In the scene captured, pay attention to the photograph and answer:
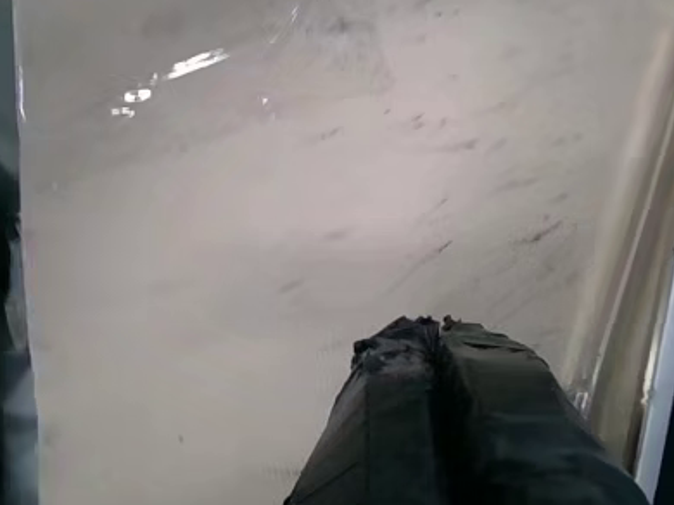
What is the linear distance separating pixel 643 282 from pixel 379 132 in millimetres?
49

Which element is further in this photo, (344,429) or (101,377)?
(101,377)

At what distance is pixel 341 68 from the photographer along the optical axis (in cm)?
12.2

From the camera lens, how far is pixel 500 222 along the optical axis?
107 mm

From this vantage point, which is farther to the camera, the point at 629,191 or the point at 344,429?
the point at 629,191

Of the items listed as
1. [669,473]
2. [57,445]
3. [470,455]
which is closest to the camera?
[470,455]

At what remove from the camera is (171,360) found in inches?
4.37

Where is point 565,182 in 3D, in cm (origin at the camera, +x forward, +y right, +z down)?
(10.7, 3.6, -1.1)

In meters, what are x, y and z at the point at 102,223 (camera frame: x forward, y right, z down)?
(0.121, -0.041, -0.005)

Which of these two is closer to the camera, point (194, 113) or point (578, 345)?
point (578, 345)

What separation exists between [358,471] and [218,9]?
9.9 centimetres

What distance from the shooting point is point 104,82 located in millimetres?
131

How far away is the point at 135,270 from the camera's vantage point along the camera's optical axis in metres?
0.117

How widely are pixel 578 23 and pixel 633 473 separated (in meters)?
0.073

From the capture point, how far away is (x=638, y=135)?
0.106 meters

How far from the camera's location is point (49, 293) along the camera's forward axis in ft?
0.391

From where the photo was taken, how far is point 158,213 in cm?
12.0

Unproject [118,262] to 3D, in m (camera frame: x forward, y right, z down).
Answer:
(0.119, -0.037, 0.002)

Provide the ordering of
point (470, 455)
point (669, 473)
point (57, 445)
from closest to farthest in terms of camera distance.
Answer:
point (470, 455) < point (669, 473) < point (57, 445)

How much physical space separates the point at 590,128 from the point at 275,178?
52mm

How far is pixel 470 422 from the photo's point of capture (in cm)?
6.6
